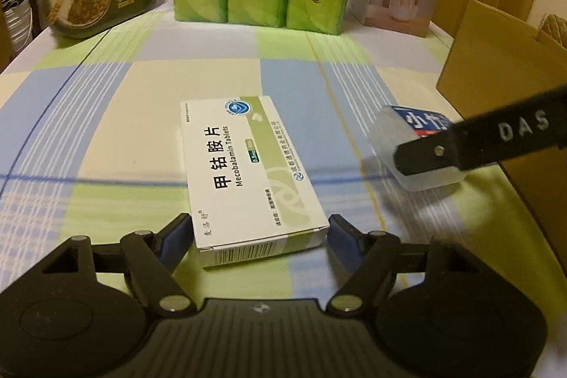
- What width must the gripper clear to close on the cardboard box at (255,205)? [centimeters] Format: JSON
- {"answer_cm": 6.6}
